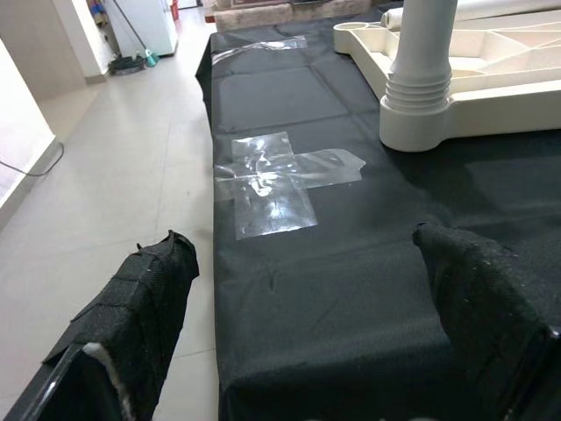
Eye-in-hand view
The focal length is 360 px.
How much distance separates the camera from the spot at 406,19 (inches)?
Approx. 10.1 in
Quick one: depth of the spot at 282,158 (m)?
Approx. 0.315 m
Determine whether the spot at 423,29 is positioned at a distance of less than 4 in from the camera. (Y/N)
N
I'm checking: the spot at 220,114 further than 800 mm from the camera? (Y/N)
N
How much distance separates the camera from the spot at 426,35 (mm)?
Approx. 250 mm
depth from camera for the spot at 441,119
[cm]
Approx. 27.6 cm
